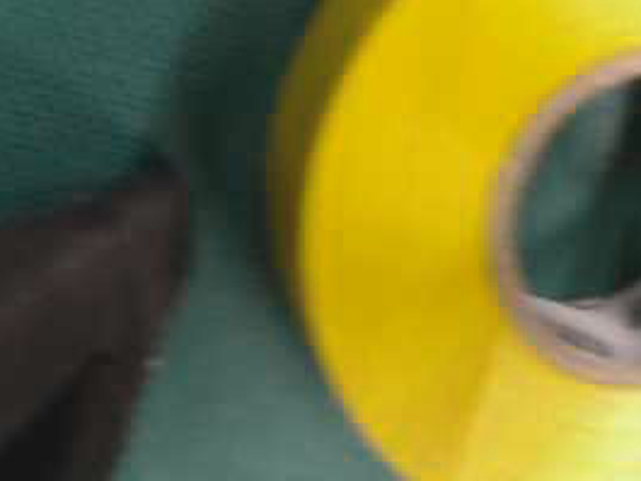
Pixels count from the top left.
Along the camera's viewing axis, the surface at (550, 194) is 17 centimeters out.
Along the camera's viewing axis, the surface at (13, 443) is 14 centimeters out.
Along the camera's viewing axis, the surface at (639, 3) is 15 centimeters out.
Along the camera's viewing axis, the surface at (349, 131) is 15 centimeters out.
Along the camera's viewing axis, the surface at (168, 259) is 16 centimeters out.
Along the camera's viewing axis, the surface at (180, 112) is 16 centimeters out.
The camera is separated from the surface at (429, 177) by 15 centimeters.
